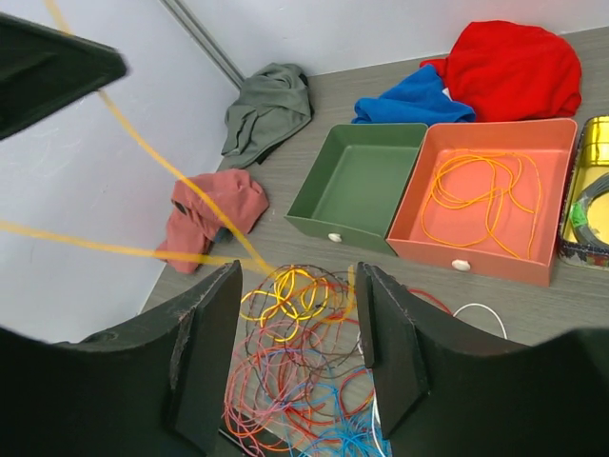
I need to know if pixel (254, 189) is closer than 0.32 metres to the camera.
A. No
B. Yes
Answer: A
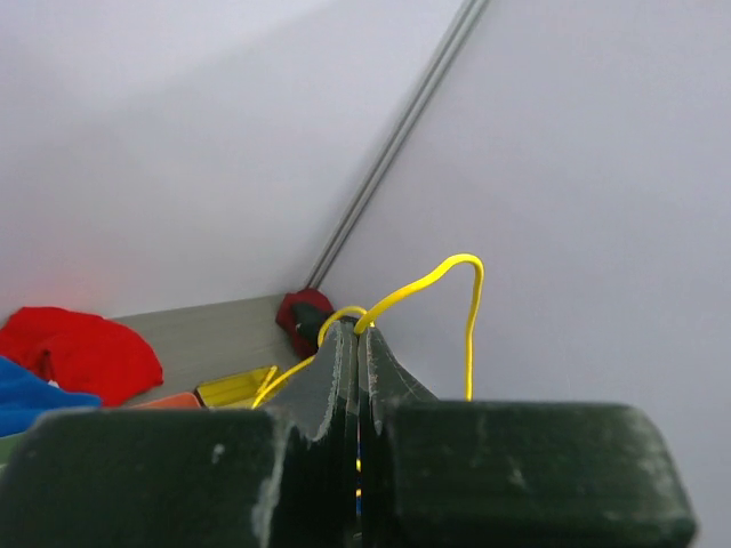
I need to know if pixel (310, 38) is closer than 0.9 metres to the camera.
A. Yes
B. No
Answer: A
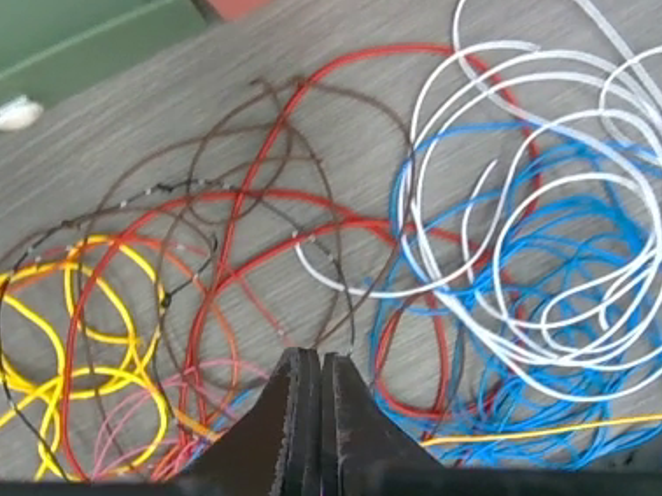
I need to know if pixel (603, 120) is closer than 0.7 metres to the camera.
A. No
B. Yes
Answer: B
